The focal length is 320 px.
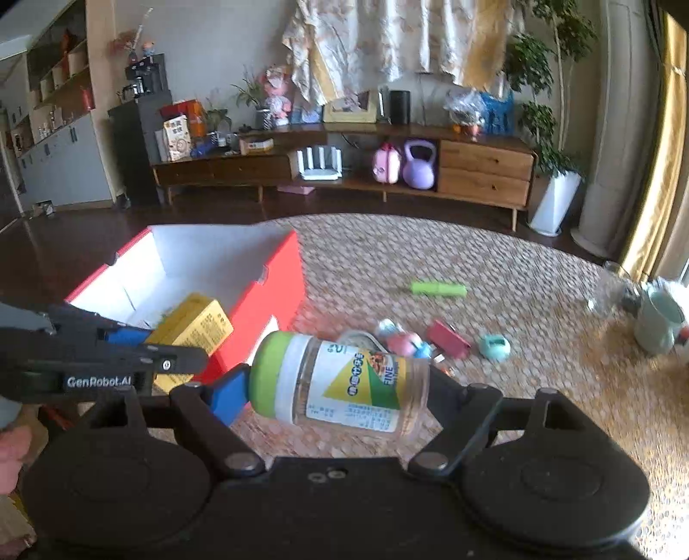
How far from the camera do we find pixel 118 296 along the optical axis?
1.384ft

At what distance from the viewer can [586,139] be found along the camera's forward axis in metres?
1.221

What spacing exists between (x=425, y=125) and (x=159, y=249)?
5.525 ft

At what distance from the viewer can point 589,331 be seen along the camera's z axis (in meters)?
0.372

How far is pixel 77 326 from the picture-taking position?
0.155 meters

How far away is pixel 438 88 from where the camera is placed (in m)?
1.525

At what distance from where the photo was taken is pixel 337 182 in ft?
5.910

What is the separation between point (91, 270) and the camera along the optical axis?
159.4 centimetres

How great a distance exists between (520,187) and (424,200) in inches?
24.69

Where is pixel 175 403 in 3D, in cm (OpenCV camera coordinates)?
(-4.6, 3.1, 7.8)

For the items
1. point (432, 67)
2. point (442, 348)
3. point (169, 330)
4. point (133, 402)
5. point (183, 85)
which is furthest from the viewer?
point (183, 85)

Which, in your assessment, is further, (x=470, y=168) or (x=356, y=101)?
(x=356, y=101)

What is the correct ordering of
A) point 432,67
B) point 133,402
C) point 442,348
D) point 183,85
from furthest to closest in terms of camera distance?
point 183,85, point 432,67, point 442,348, point 133,402

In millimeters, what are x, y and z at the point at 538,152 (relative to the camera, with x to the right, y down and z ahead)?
(1026, -727, 1297)

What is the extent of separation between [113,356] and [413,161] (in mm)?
1690

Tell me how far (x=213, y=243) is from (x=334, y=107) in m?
1.668

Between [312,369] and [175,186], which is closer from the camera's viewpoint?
[312,369]

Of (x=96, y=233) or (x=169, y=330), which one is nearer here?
(x=169, y=330)

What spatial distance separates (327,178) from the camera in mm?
1820

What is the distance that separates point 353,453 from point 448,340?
0.568 feet

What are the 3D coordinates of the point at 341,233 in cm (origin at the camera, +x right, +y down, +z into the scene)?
(0.7, -11.7, 61.6)

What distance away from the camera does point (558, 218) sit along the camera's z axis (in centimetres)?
145.5

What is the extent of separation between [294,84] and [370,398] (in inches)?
81.53
